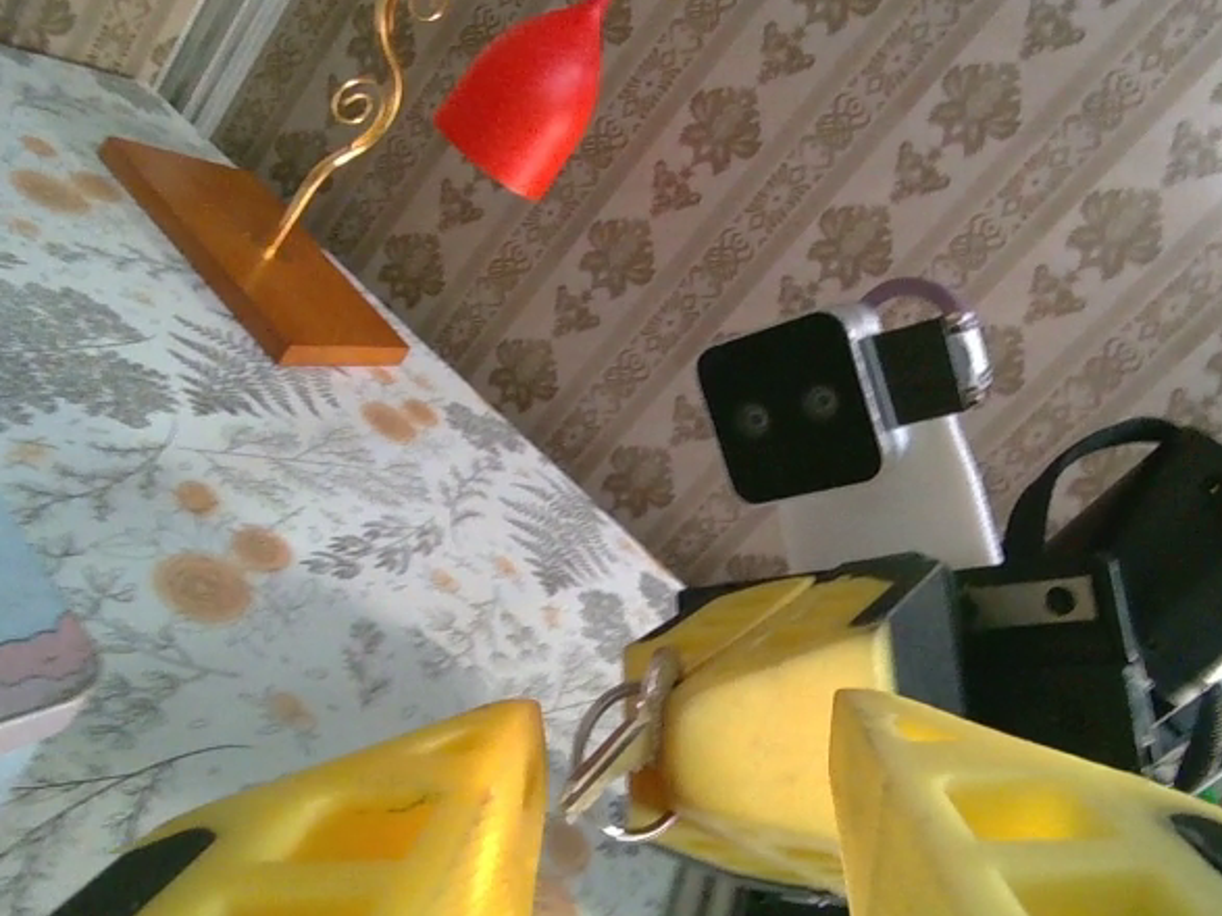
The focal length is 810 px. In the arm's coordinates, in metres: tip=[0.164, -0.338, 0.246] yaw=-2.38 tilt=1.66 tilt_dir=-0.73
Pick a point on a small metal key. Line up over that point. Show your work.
Small metal key: pixel (631, 748)
Where the gripper would land: below the image
Gap right in the image: about 0.003 m
Gap up in the image: about 0.015 m
Image right, in the arm's axes = (cos(yaw), sin(yaw)) = (cos(-2.38), sin(-2.38)) = (-0.724, -0.690)
Image up, in the arm's axes = (-sin(yaw), cos(yaw)) = (0.690, -0.724)
Move = gap right * image right + gap up * image up = 0.003 * (-0.724, -0.690) + 0.015 * (0.690, -0.724) = (0.008, -0.013) m
Target = tip + move = (0.164, -0.338) + (0.008, -0.013) = (0.172, -0.351) m
Distance to move = sqrt(0.008^2 + (-0.013)^2) = 0.015 m
Lined up before moving (within 0.02 m)? 0.015 < 0.02, so yes
